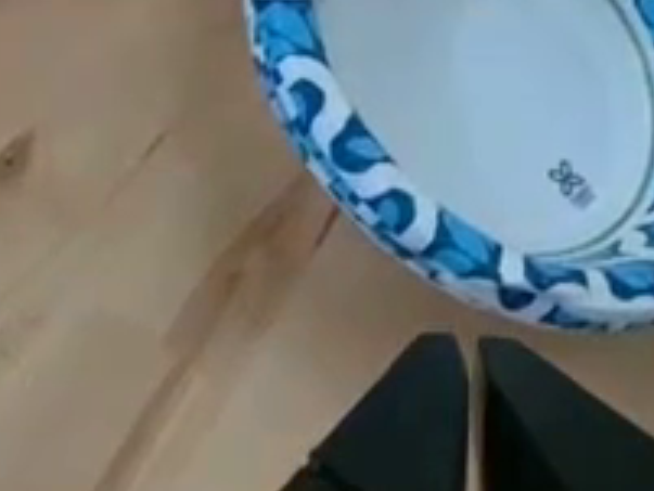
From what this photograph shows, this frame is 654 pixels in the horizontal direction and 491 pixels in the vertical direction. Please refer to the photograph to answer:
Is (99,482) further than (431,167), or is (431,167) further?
(431,167)

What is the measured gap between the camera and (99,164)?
0.298 metres

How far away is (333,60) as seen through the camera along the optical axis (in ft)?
1.075

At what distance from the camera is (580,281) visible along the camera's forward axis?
0.273 meters

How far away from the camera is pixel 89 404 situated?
0.890ft

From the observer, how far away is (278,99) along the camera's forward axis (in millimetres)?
271

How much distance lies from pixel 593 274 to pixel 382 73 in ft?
0.324

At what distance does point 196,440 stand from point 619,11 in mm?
211

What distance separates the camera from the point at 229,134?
317mm

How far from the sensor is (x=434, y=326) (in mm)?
316

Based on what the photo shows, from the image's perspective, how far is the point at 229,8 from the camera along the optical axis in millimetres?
335

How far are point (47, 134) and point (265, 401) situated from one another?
0.314 feet

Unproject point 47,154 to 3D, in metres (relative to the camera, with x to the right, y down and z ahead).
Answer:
(-0.077, -0.025, 0.294)

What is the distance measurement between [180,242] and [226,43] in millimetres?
71

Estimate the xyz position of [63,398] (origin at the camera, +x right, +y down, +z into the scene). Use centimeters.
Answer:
(-6.6, 3.8, 27.0)

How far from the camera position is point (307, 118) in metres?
0.266

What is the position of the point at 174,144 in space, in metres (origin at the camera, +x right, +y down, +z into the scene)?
(-0.044, -0.030, 0.309)

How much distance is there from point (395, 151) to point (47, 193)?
0.104 metres

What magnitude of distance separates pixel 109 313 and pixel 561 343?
0.139 meters
